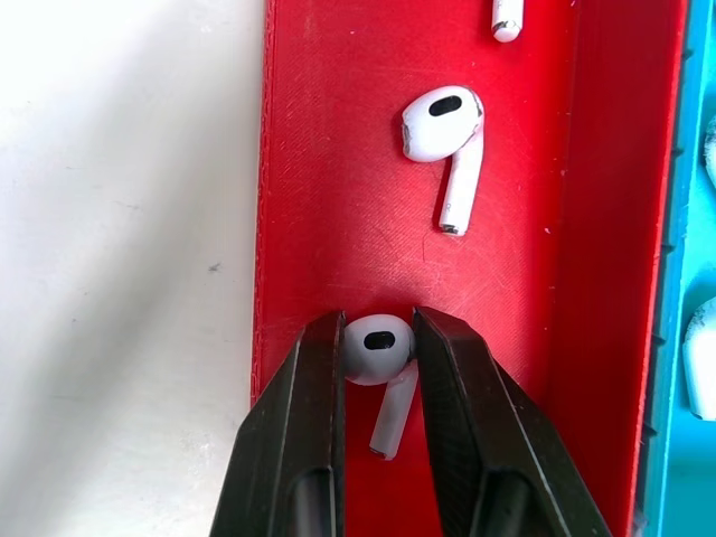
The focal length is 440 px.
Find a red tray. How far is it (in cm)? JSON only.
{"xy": [550, 274], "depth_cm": 10.7}
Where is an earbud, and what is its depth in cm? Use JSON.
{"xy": [378, 341], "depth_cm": 9.2}
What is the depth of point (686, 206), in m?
0.082
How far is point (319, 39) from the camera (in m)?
0.101
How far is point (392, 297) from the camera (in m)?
0.105
